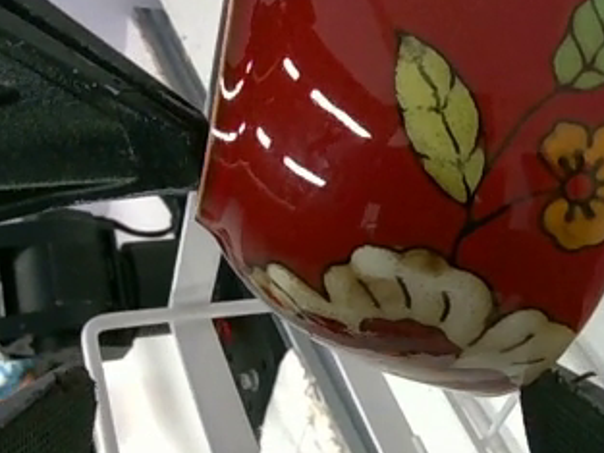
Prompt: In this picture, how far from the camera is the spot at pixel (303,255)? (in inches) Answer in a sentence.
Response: It's roughly 4.7 inches from the lens.

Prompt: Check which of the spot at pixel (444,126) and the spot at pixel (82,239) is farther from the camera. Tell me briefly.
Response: Farther: the spot at pixel (82,239)

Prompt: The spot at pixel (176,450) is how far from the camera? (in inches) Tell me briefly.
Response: 25.1 inches from the camera.

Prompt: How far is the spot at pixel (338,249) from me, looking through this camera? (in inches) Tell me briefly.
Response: Estimated at 4.5 inches.

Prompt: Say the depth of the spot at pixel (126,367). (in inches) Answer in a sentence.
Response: It's 31.3 inches away.

